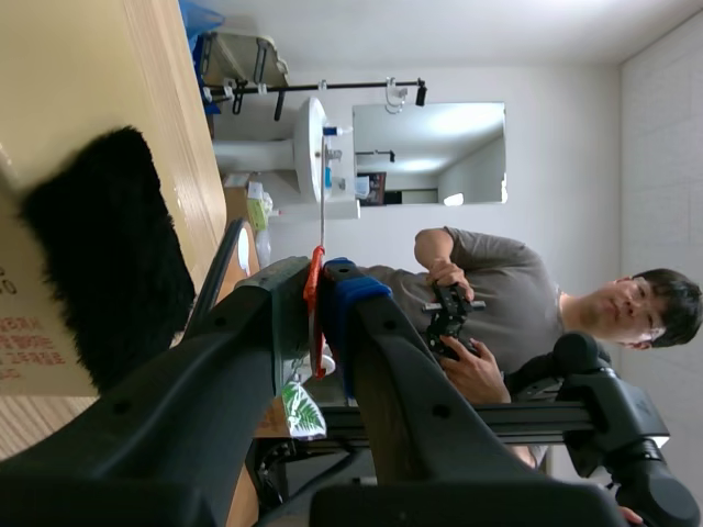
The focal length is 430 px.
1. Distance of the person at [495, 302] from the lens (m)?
1.051 meters.
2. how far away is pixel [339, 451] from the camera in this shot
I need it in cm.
84.3 centimeters.
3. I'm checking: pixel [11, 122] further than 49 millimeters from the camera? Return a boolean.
True
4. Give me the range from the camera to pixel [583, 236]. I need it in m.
2.614 meters.
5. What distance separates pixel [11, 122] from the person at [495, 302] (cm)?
103.8 centimeters.
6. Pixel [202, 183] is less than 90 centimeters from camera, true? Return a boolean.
True
